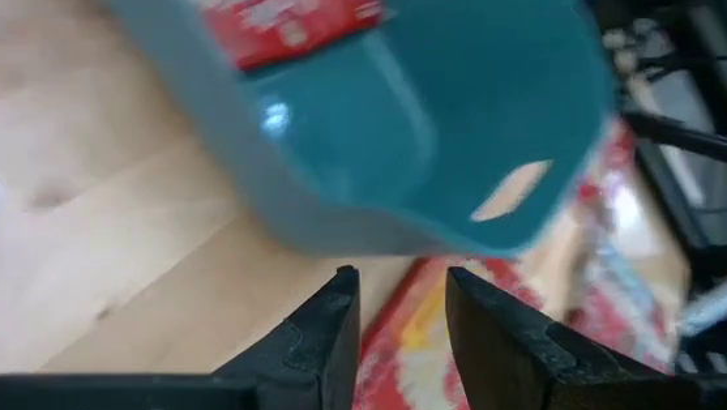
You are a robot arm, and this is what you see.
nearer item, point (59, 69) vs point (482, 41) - Point (59, 69).
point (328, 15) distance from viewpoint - 25.2 cm.
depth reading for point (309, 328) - 7.0 cm.
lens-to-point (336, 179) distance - 25.0 cm.
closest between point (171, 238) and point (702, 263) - Point (171, 238).
